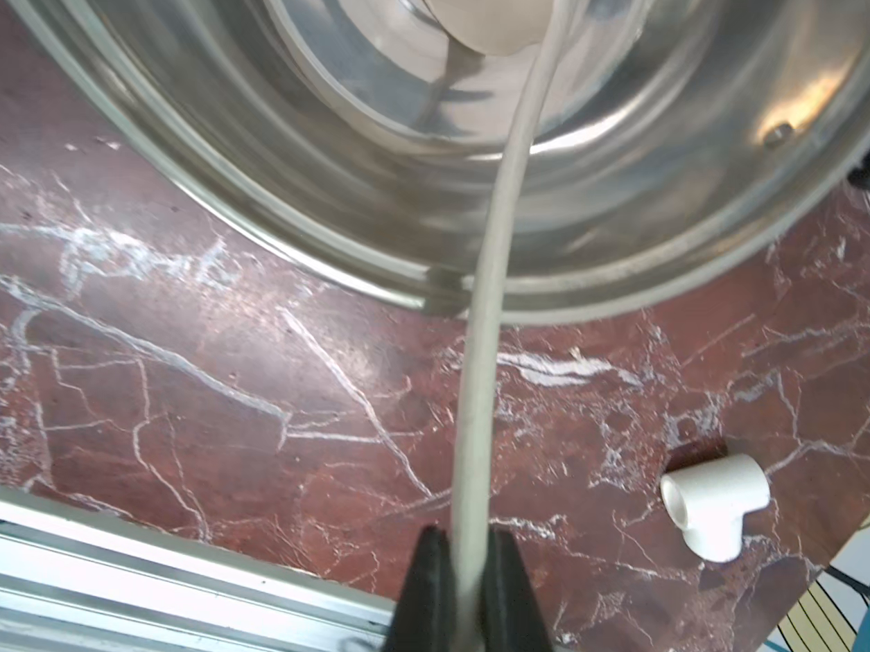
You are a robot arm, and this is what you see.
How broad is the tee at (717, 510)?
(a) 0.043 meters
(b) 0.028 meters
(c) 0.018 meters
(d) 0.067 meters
d
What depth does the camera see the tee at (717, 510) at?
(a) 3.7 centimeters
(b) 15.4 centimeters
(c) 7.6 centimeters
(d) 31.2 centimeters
d
